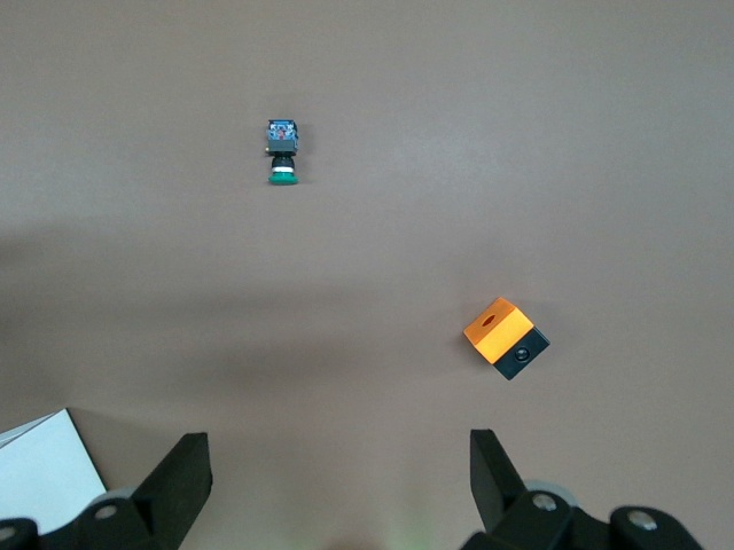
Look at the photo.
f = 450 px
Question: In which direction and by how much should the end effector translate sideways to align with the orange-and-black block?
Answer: 0.180 meters to the right

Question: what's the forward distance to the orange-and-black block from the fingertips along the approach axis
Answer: approx. 0.381 meters

